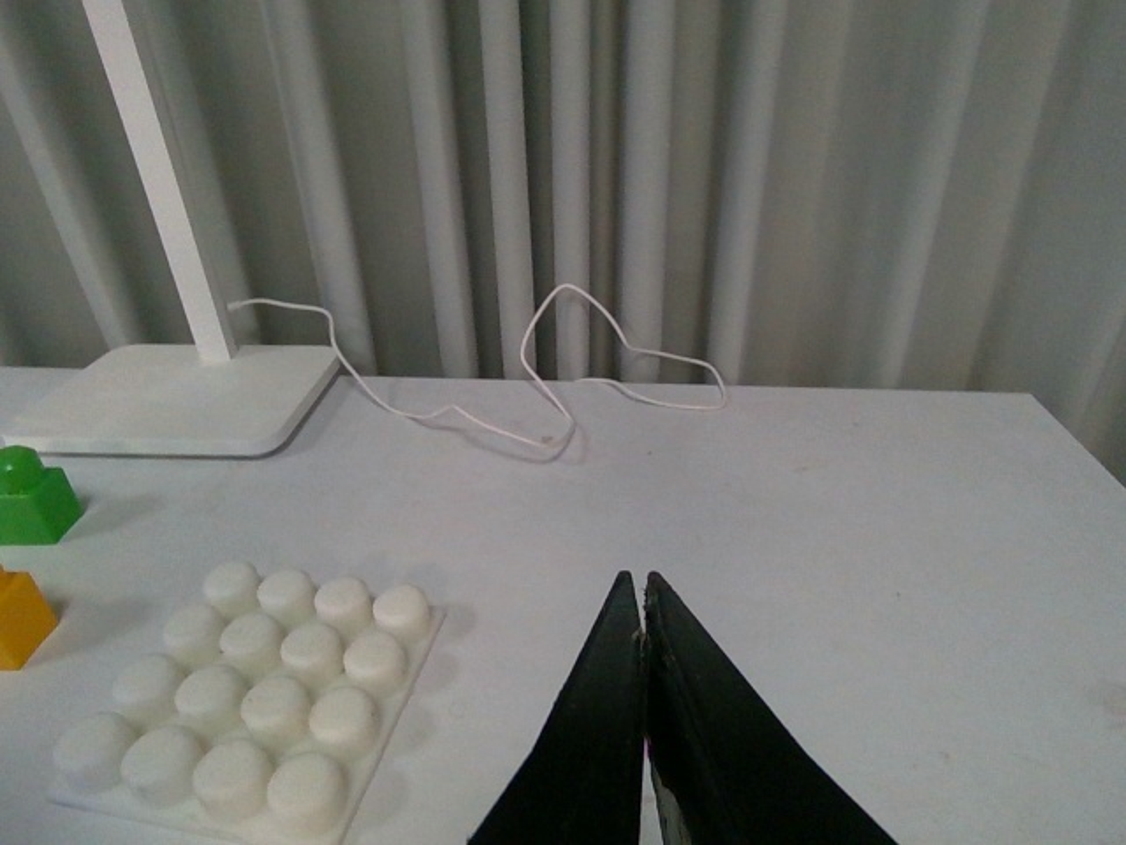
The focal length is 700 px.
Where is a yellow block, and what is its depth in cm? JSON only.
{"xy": [29, 620], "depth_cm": 35.0}
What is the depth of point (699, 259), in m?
0.587
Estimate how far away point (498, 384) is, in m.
0.596
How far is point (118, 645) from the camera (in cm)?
35.7
